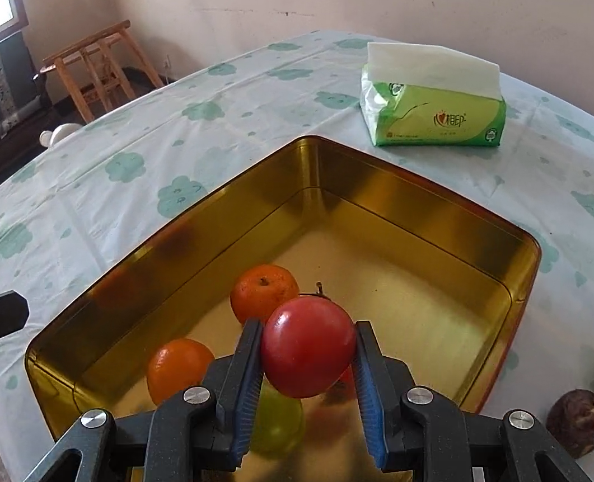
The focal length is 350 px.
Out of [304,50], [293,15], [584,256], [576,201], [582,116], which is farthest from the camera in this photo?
[293,15]

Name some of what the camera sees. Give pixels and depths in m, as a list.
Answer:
- gold tin (445,203): 0.192 m
- red tomato (307,345): 0.098 m

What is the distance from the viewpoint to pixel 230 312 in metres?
0.20

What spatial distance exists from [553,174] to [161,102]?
0.49m

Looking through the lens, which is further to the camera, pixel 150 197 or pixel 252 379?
pixel 150 197

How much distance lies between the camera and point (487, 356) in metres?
0.17

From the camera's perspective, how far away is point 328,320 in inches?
4.04

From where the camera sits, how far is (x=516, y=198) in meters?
0.25

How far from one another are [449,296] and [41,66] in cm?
297.7

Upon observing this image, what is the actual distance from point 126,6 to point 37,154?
1.21m

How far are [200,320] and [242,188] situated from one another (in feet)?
0.28

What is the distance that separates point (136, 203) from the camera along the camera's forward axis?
0.28m

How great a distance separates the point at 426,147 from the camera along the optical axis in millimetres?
303

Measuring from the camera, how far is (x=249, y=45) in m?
1.19

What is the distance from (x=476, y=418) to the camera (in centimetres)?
7.0

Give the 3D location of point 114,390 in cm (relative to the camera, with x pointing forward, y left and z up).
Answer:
(16.8, 10.8, -8.8)

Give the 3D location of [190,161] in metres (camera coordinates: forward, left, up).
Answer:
(0.317, 0.103, 0.077)

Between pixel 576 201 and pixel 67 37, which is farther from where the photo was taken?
pixel 67 37
